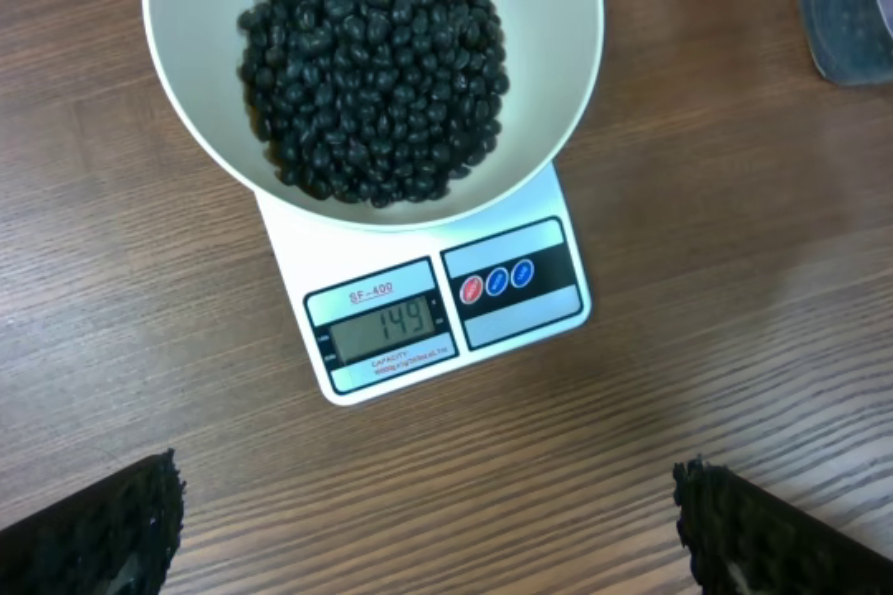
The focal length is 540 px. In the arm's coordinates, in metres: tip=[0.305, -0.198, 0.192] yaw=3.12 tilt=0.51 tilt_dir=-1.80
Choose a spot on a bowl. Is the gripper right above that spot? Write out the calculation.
Bowl: at (197, 83)
Spot straight below the gripper: (400, 376)
Offset right in the image ≈ -0.083 m
Offset up in the image ≈ 0.120 m
Image right, in the arm's axes = (cos(yaw), sin(yaw)) = (cos(3.12), sin(3.12)) = (-1.000, 0.022)
Image up, in the arm's axes = (-sin(yaw), cos(yaw)) = (-0.022, -1.000)
Move = offset right × image right + offset up × image up = -0.083 × (-1.000, 0.022) + 0.120 × (-0.022, -1.000) = (0.080, -0.122) m
Target = tip + move = (0.305, -0.198) + (0.080, -0.122) = (0.385, -0.320) m
Distance to move = √(0.080² + (-0.122)²) = 0.146 m
Lined up (within 0.02 m)? 0.146 ≥ 0.02, so no
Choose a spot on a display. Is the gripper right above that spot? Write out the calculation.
Display: at (392, 323)
Spot straight below the gripper: (400, 376)
Offset right in the image ≈ -0.005 m
Offset up in the image ≈ 0.028 m
Image right, in the arm's axes = (cos(yaw), sin(yaw)) = (cos(3.12), sin(3.12)) = (-1.000, 0.022)
Image up, in the arm's axes = (-sin(yaw), cos(yaw)) = (-0.022, -1.000)
Move = offset right × image right + offset up × image up = -0.005 × (-1.000, 0.022) + 0.028 × (-0.022, -1.000) = (0.004, -0.028) m
Target = tip + move = (0.305, -0.198) + (0.004, -0.028) = (0.309, -0.226) m
Distance to move = √(0.004² + (-0.028)²) = 0.028 m
Lined up (within 0.02 m)? 0.028 ≥ 0.02, so no
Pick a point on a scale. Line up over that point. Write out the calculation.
Scale: at (564, 223)
Spot straight below the gripper: (400, 376)
Offset right in the image ≈ 0.086 m
Offset up in the image ≈ 0.082 m
Image right, in the arm's axes = (cos(yaw), sin(yaw)) = (cos(3.12), sin(3.12)) = (-1.000, 0.022)
Image up, in the arm's axes = (-sin(yaw), cos(yaw)) = (-0.022, -1.000)
Move = offset right × image right + offset up × image up = 0.086 × (-1.000, 0.022) + 0.082 × (-0.022, -1.000) = (-0.088, -0.080) m
Target = tip + move = (0.305, -0.198) + (-0.088, -0.080) = (0.217, -0.278) m
Distance to move = √((-0.088)² + (-0.080)²) = 0.119 m
Lined up before moving (within 0.02 m)? 0.119 ≥ 0.02, so no
